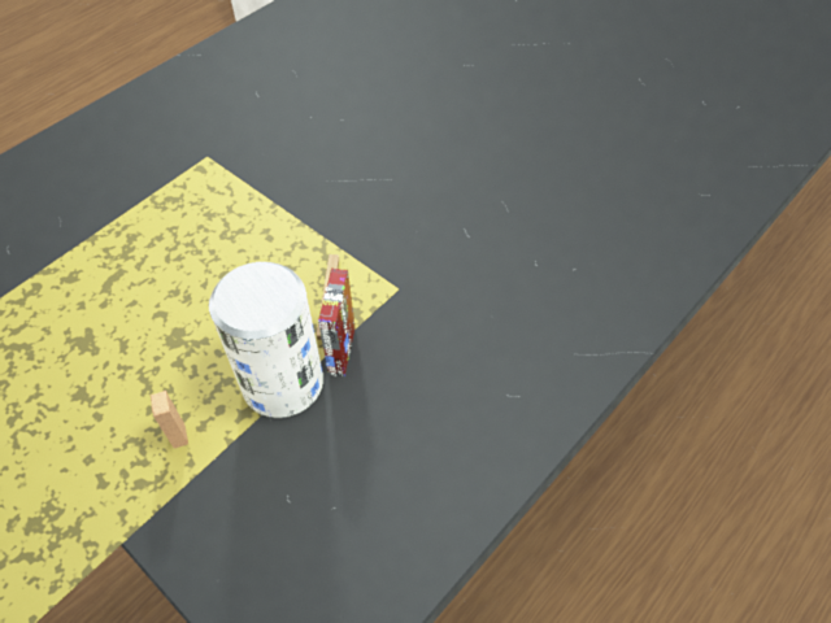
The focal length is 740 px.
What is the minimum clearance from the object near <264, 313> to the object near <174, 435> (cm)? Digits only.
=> 5.0
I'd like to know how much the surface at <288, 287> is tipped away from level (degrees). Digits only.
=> 0
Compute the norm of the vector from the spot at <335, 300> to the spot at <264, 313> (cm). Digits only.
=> 7.1
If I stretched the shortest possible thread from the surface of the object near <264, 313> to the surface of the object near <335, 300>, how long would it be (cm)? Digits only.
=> 0.5
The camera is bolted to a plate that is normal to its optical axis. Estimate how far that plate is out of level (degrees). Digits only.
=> 35
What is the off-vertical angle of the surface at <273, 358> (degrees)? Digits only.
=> 0
